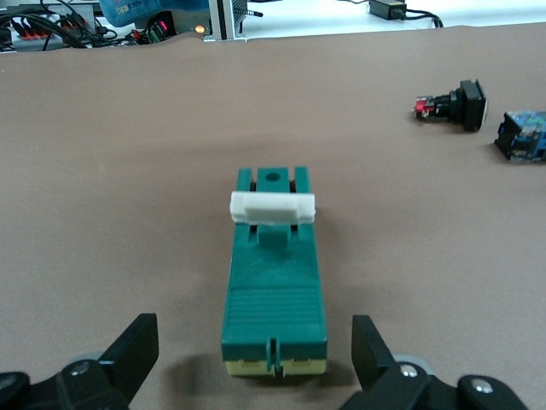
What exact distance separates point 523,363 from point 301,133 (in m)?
0.246

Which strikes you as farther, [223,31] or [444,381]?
[223,31]

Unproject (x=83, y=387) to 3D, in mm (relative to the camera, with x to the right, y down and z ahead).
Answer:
(-56, 52, 95)

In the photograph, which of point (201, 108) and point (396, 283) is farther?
point (201, 108)

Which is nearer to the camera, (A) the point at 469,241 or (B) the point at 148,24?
(A) the point at 469,241

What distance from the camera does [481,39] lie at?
0.567m

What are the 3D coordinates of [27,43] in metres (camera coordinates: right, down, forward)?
(-0.496, -0.329, 0.657)

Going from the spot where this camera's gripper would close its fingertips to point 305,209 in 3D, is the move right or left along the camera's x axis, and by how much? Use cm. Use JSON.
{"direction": "right", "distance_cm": 2.4}

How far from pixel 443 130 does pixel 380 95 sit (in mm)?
102

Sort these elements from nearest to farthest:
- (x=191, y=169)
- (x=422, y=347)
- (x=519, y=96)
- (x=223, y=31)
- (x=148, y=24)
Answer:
(x=422, y=347), (x=191, y=169), (x=519, y=96), (x=223, y=31), (x=148, y=24)

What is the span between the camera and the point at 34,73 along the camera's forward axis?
0.514 m

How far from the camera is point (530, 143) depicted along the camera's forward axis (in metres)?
0.266

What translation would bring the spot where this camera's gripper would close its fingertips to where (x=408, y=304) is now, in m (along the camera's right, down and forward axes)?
(0.081, -0.011, 0.011)

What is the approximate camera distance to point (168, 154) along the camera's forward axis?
30.8cm

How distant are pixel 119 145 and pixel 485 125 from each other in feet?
1.195

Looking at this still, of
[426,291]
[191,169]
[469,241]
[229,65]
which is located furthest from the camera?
[229,65]

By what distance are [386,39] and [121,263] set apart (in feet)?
1.953

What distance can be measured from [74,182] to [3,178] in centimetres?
6.9

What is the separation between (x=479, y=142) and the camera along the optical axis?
11.97 inches

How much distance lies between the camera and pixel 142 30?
0.695 meters

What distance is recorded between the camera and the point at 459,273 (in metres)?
0.189

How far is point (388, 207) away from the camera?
0.777 feet

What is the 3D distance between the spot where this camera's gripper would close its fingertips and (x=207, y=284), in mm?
43

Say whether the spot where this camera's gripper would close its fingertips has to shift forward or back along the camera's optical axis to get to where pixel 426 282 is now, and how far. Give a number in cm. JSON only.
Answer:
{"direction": "forward", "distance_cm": 2.2}

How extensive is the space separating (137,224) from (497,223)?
0.247 metres

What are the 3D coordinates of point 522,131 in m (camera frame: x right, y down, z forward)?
(0.198, -0.061, 0.263)

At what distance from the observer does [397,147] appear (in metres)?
0.301
